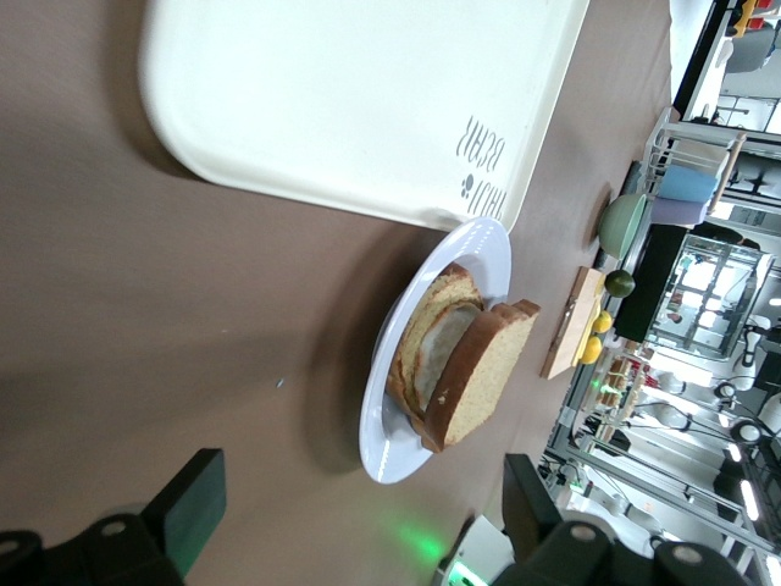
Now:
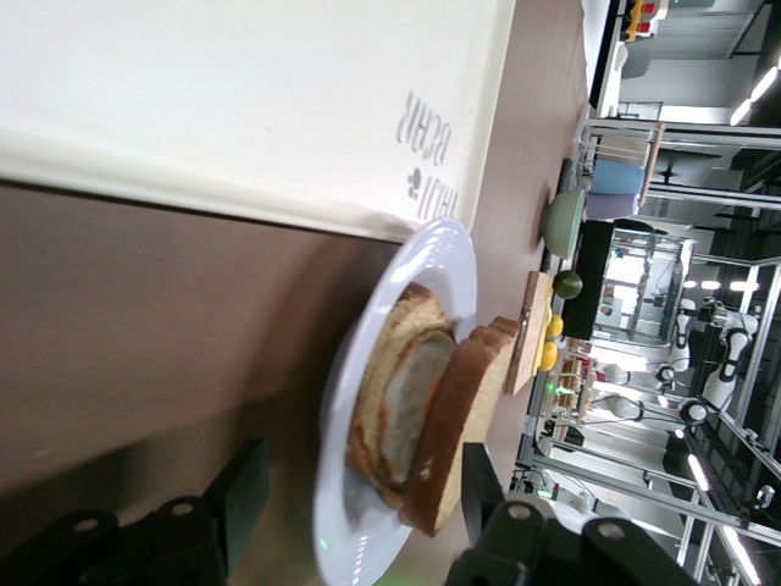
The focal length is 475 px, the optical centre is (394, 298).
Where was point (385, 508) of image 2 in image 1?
[412, 432]
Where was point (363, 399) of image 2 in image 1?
[404, 342]
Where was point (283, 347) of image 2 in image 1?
[354, 296]
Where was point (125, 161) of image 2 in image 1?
[284, 175]
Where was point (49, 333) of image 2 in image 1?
[237, 267]
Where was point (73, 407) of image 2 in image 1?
[241, 309]
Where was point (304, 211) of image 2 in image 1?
[380, 205]
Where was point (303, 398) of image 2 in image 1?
[363, 335]
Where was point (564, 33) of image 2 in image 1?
[642, 43]
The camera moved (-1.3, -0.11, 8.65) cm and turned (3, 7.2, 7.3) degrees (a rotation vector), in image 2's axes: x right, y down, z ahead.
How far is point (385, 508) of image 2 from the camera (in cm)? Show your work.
Same point in image 1: (412, 432)
Lens distortion: small
Corrected for the turn = (412, 432) rotated by (-3, -7.2, -7.3) degrees = (371, 460)
Disparity in y = 460 − 508 = -48 px
Pixels from centre = 460 − 298 = 162 px
Depth = (focal length × move down − pixels from centre × move ahead) ÷ disparity = (475 × (-0.11) − 162 × 8.65) ÷ (-48) = (-52.25 − 1401.3) ÷ (-48) = -1453.55 ÷ (-48) = 30.3 cm
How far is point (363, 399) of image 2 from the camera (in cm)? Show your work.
Same point in image 1: (404, 342)
Lens distortion: small
Corrected for the turn = (404, 342) rotated by (-3, -7.2, -7.3) degrees = (351, 370)
Disparity in y = 370 − 399 = -29 px
Pixels from centre = 370 − 298 = 72 px
Depth = (focal length × move down − pixels from centre × move ahead) ÷ disparity = (475 × (-0.11) − 72 × 8.65) ÷ (-29) = (-52.25 − 622.8) ÷ (-29) = -675.05 ÷ (-29) = 23.3 cm
